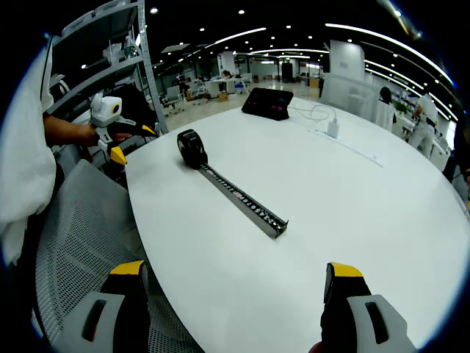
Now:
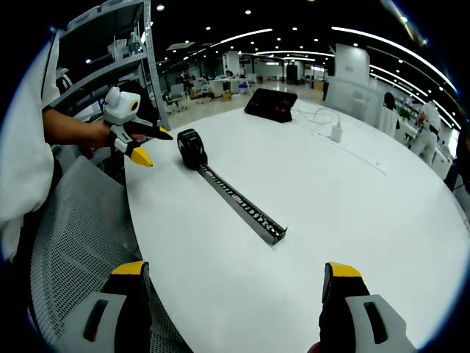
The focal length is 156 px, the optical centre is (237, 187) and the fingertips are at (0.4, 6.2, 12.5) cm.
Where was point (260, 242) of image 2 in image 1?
[262, 236]
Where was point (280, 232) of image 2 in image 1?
[281, 225]
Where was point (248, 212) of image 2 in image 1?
[250, 207]
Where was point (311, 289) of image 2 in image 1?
[313, 283]
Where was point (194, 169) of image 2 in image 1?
[195, 168]
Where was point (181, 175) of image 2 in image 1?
[182, 175]
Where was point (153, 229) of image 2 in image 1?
[156, 228]
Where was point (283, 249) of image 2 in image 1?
[285, 242]
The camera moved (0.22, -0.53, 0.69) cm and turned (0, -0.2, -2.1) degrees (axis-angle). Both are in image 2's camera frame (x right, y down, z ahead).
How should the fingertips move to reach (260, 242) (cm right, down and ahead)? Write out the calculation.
In image 1: (262, 236)
Lens distortion: small
Corrected for the turn = (262, 236) rotated by (0, 0.2, 2.1) degrees = (261, 237)
Shift in y = 237 - 242 = -5 px, too small to triangulate
Depth by eye: about 21.1 cm
Right of the camera: about 3.3 cm
Down from the camera: about 7.9 cm
Offset = (right, down, depth) - fingertips = (3.3, 7.9, 21.1) - (0.4, 6.2, 12.5) = (2.9, 1.7, 8.6) cm
Between the fingers? no
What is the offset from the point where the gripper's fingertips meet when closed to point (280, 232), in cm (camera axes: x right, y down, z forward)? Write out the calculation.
In image 1: (281, 225)
Lens distortion: small
Corrected for the turn = (281, 225) rotated by (0, 0.2, 2.1) degrees = (280, 227)
Shift in y = 227 - 232 = -5 px, too small to triangulate
Depth by eye: about 20.6 cm
Right of the camera: about 6.0 cm
Down from the camera: about 6.3 cm
Offset = (right, down, depth) - fingertips = (6.0, 6.3, 20.6) - (0.4, 6.2, 12.5) = (5.6, 0.1, 8.1) cm
Between the fingers? no
